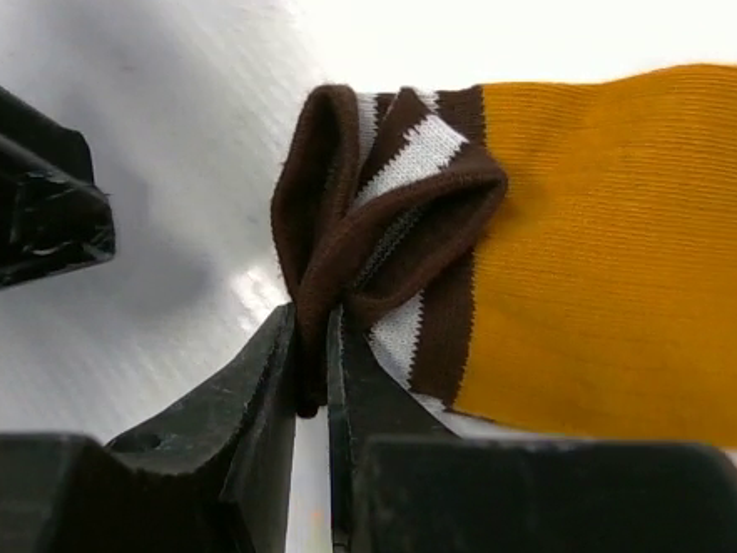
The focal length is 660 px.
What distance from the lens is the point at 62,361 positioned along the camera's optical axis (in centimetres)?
17.1

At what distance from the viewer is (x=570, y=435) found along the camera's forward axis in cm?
14.3

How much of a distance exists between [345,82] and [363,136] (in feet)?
0.071

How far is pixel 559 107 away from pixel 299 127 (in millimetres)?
56

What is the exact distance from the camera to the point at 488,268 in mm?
140

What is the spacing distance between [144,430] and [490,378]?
0.270ft

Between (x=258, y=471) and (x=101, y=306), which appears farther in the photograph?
(x=101, y=306)

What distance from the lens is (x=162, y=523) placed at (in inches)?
1.74

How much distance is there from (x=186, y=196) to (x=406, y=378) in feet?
0.236

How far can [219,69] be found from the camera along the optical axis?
0.161 m

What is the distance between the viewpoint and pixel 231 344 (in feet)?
0.533

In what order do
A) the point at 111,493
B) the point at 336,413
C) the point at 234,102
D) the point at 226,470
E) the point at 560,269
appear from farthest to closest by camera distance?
the point at 234,102
the point at 560,269
the point at 336,413
the point at 226,470
the point at 111,493

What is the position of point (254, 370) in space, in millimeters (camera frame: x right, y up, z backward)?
(-18, -15, -104)

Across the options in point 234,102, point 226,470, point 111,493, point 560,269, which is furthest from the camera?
point 234,102

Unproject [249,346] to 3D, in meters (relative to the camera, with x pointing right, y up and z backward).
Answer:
(-0.021, -0.012, -0.116)

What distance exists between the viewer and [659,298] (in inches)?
5.37

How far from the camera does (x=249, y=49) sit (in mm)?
160

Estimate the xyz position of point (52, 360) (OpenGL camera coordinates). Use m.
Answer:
(-0.084, -0.022, -0.172)

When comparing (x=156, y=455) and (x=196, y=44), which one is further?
(x=196, y=44)

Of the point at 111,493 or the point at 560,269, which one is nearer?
the point at 111,493

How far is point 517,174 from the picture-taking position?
14.2 centimetres

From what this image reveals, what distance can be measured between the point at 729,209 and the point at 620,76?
3.6cm

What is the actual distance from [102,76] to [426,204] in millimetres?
95
